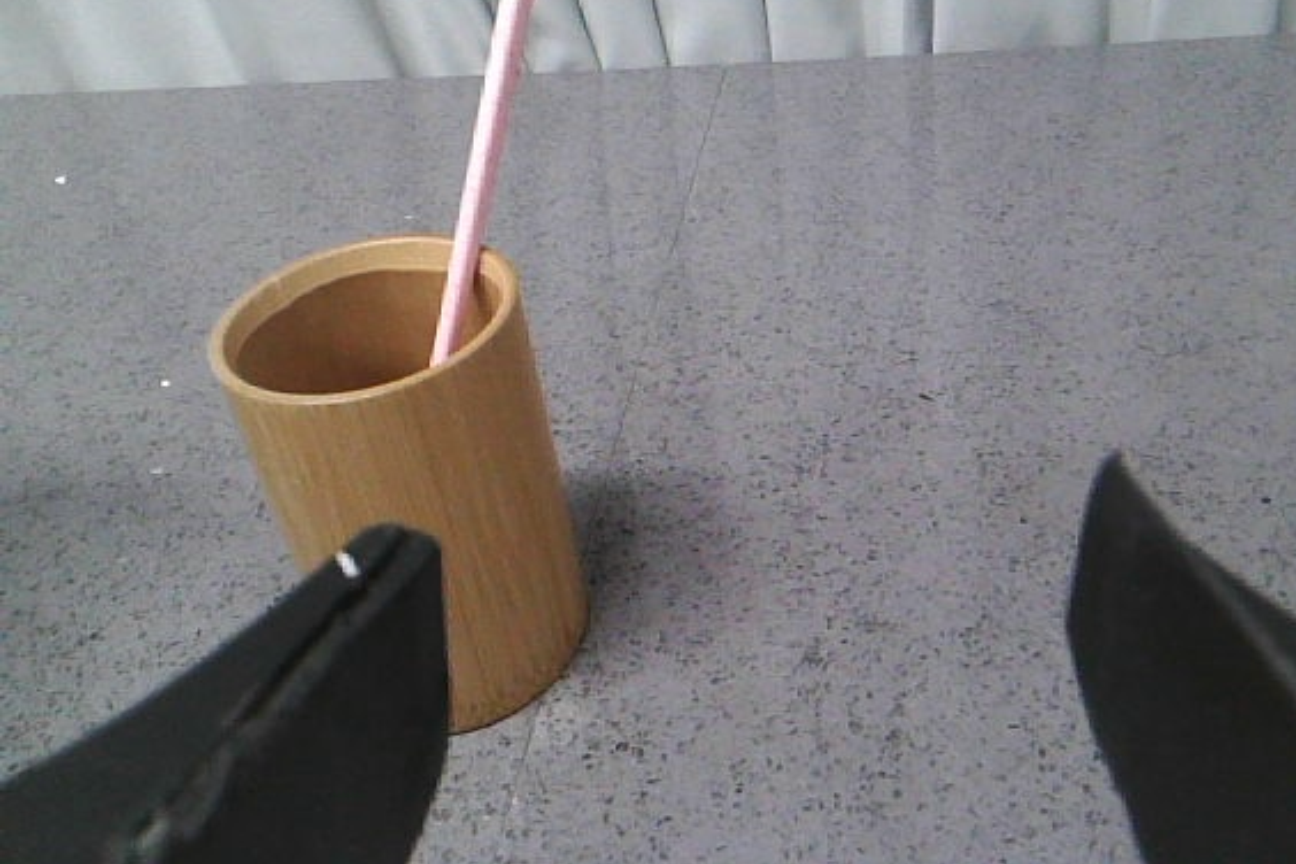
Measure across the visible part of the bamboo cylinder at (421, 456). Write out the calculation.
True size ≈ 14.9 cm
Edge pixels: (334, 251), (526, 701)
Apparent size = √((526 − 334)² + (701 − 251)²) = 489 px
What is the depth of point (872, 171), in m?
0.624
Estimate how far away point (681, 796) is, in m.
0.322
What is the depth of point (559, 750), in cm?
33.8
